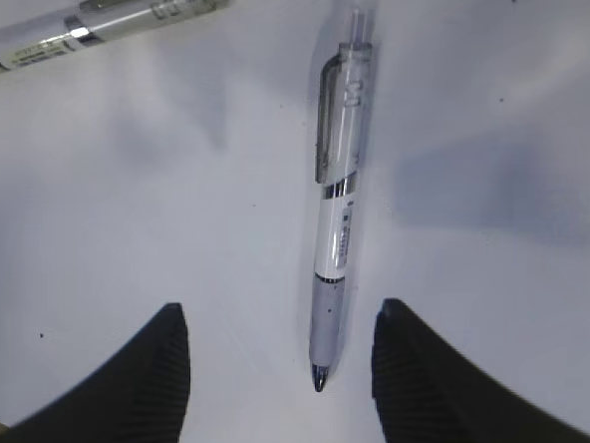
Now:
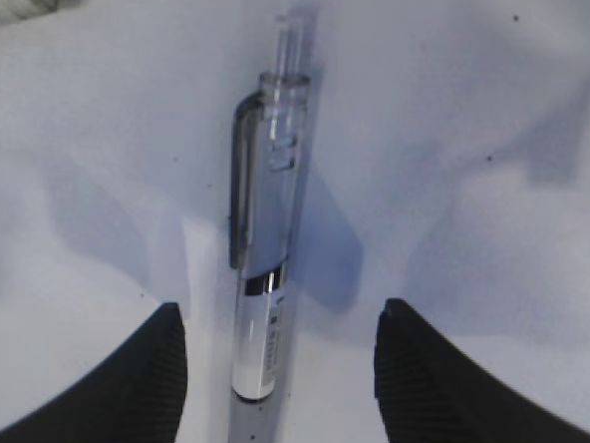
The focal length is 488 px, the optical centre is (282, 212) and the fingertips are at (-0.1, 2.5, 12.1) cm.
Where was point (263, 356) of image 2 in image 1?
[337, 246]
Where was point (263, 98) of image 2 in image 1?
[341, 57]
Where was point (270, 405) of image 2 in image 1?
[343, 285]
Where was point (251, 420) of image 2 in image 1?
[328, 296]
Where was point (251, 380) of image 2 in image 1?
[328, 264]
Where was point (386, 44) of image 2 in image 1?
[425, 18]
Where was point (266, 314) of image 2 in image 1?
[340, 213]
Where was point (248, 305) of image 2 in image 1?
[327, 206]
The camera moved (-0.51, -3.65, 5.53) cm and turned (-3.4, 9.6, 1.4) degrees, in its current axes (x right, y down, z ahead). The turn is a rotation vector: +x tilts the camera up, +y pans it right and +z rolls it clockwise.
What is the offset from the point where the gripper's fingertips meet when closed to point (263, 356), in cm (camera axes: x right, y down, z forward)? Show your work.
Match in image 1: (337, 246)
Lens distortion: small
Corrected for the turn = (337, 246) rotated by (3.4, -9.6, -1.4) degrees = (255, 216)
Shift in y = 216 - 356 = -140 px
Pixels from centre = 216 - 212 = 4 px
Depth = (focal length * move down - pixels from centre * move ahead) / shift = (488 * (-3.65) - 4 * 5.53) / (-140) = (-1781.2 - 22.12) / (-140) = -1803.32 / (-140) = 12.9 cm
Right of the camera = (x - centre x) * depth / focal length = (263 - 282) * 12.9 / 488 = -0.5 cm
Down from the camera = (y - centre y) * depth / focal length = (356 - 212) * 12.9 / 488 = 3.8 cm
Offset = (right, down, depth) - fingertips = (-0.5, 3.8, 12.9) - (-0.1, 2.5, 12.1) = (-0.4, 1.3, 0.8) cm
Would closing now pinch that exact spot? maybe
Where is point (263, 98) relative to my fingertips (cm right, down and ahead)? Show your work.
Match in image 1: (341, 57)
Lens distortion: small
Corrected for the turn = (341, 57) rotated by (3.4, -9.6, -1.4) degrees = (255, 25)
Shift in y = 25 - 98 = -73 px
Pixels from centre = 25 - 212 = -187 px
Depth = (focal length * move down - pixels from centre * move ahead) / shift = (488 * (-3.65) - (-187) * 5.53) / (-73) = (-1781.2 - (-1034.11)) / (-73) = -747.09 / (-73) = 10.2 cm
Right of the camera = (x - centre x) * depth / focal length = (263 - 282) * 10.2 / 488 = -0.4 cm
Down from the camera = (y - centre y) * depth / focal length = (98 - 212) * 10.2 / 488 = -2.4 cm
Offset = (right, down, depth) - fingertips = (-0.4, -2.4, 10.2) - (-0.1, 2.5, 12.1) = (-0.3, -4.9, -1.9) cm
Would closing now pinch that exact spot? no
